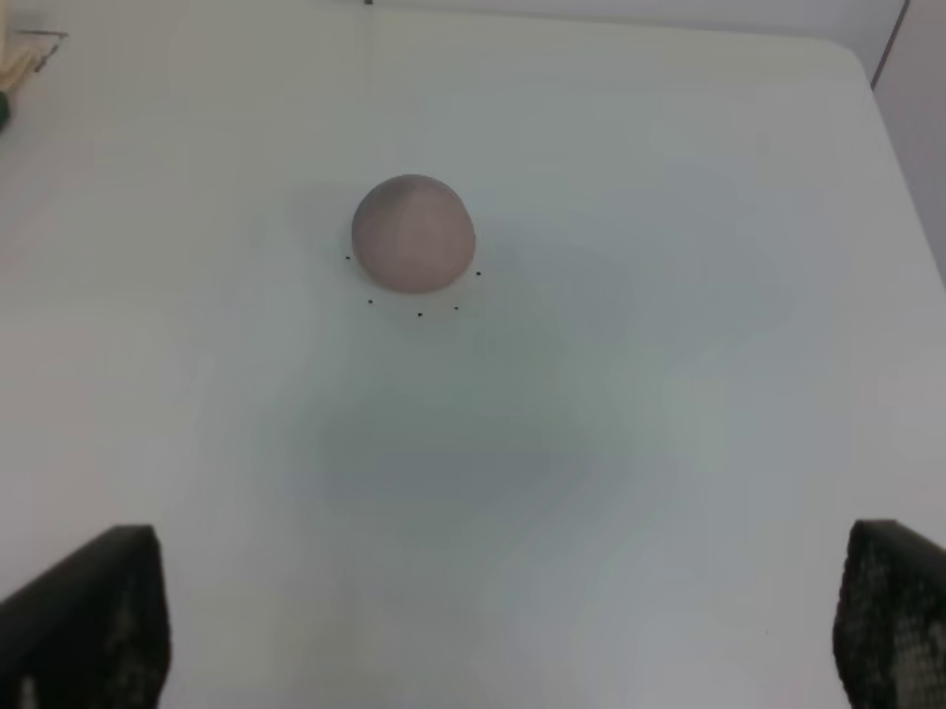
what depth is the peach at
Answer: Its depth is about 0.436 m.
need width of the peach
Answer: I'd put it at 0.062 m.
